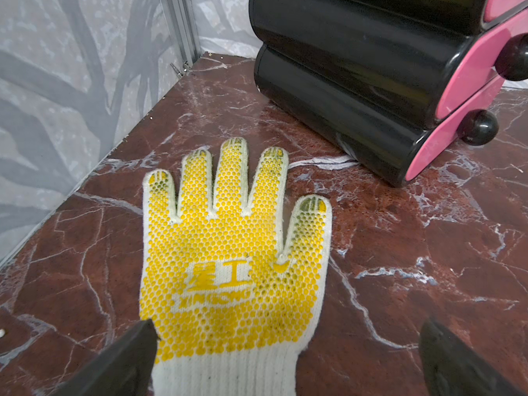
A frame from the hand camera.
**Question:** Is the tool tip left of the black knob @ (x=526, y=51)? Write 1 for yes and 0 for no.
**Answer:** 1

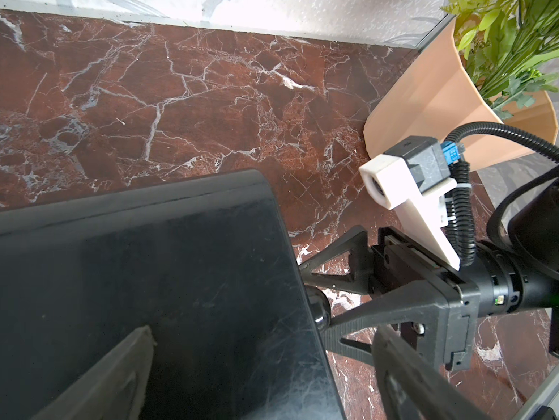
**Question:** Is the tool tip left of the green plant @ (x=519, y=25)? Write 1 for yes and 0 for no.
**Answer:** 1

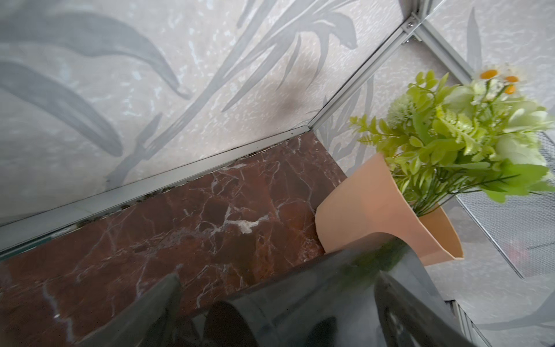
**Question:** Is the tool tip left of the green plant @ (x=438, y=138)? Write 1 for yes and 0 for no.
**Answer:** 1

